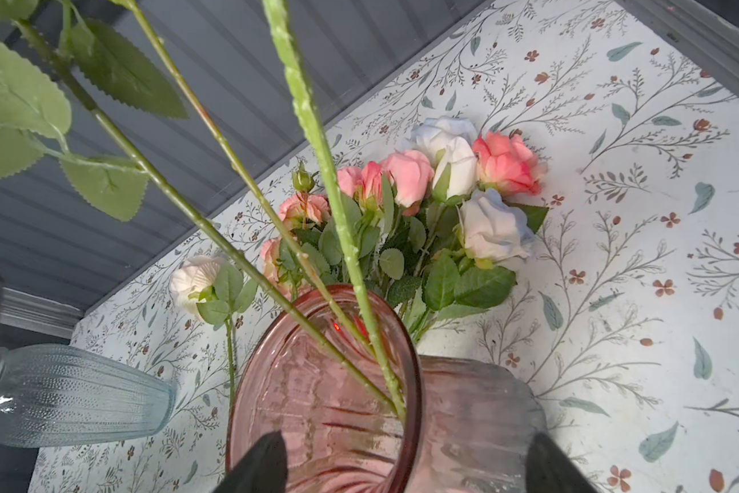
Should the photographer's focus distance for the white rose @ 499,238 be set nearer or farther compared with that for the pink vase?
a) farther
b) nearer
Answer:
a) farther
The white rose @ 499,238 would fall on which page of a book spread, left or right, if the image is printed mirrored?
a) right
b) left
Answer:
b) left
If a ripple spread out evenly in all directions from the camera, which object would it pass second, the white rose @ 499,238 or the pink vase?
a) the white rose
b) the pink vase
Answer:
a) the white rose
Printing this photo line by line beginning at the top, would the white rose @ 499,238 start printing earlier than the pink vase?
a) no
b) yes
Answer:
b) yes
